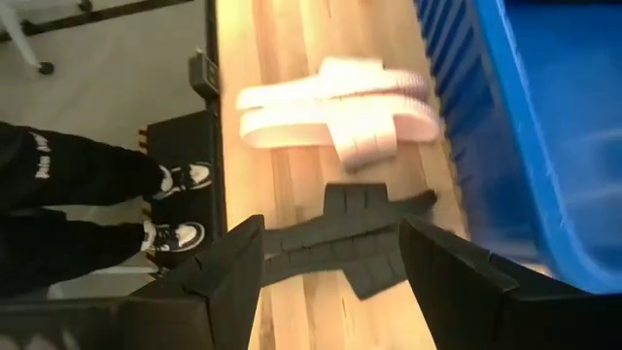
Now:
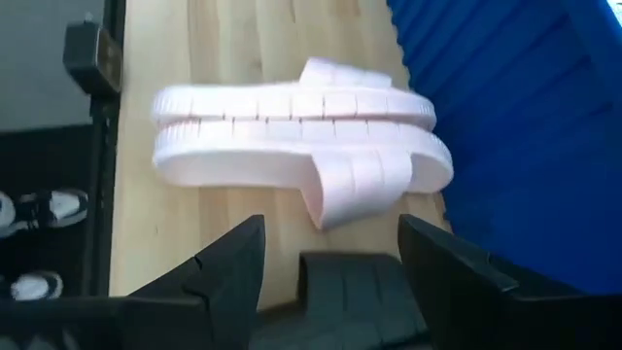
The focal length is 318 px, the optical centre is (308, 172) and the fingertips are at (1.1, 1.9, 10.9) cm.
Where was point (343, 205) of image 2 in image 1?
[352, 155]
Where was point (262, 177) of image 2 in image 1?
[306, 139]
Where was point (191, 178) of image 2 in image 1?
[264, 143]
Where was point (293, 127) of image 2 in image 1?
[316, 106]
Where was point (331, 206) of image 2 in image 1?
[344, 156]
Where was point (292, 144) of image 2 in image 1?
[314, 117]
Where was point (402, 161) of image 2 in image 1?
[386, 121]
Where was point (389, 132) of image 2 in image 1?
[377, 102]
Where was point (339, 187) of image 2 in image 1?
[345, 142]
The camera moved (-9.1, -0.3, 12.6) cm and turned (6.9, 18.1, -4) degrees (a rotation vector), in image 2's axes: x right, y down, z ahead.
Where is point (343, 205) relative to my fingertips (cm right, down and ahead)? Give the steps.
In image 1: (352, 155)
Lens distortion: small
Corrected for the turn = (352, 155) rotated by (-6.9, -18.1, 4) degrees = (250, 193)
Shift in x = 250 - 343 = -93 px
Pixels from centre = 250 - 308 = -58 px
Depth = (focal length * move right - pixels from centre * move ahead) / shift = (318 * (-9.1) - (-58) * 12.6) / (-93) = (-2893.8 - (-730.8)) / (-93) = -2163 / (-93) = 23.3 cm
Right of the camera = (x - centre x) * depth / focal length = (343 - 308) * 23.3 / 318 = 2.6 cm
Down from the camera = (y - centre y) * depth / focal length = (205 - 172) * 23.3 / 318 = 2.4 cm
From the fingertips = (right, down, depth) - fingertips = (2.6, 2.4, 23.3) - (1.1, 1.9, 10.9) = (1.5, 0.5, 12.4) cm
Would closing now pinch that exact spot? no
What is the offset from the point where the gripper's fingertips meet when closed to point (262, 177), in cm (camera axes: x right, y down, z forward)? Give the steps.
In image 1: (306, 139)
Lens distortion: small
Corrected for the turn = (306, 139) rotated by (-6.9, -18.1, 4) degrees = (203, 173)
Shift in x = 203 - 262 = -59 px
Pixels from centre = 203 - 308 = -105 px
Depth = (focal length * move right - pixels from centre * move ahead) / shift = (318 * (-9.1) - (-105) * 12.6) / (-59) = (-2893.8 - (-1323)) / (-59) = -1570.8 / (-59) = 26.6 cm
Right of the camera = (x - centre x) * depth / focal length = (262 - 308) * 26.6 / 318 = -3.8 cm
Down from the camera = (y - centre y) * depth / focal length = (177 - 172) * 26.6 / 318 = 0.4 cm
From the fingertips = (right, down, depth) - fingertips = (-3.8, 0.4, 26.6) - (1.1, 1.9, 10.9) = (-4.9, -1.5, 15.7) cm
Would closing now pinch that exact spot? no
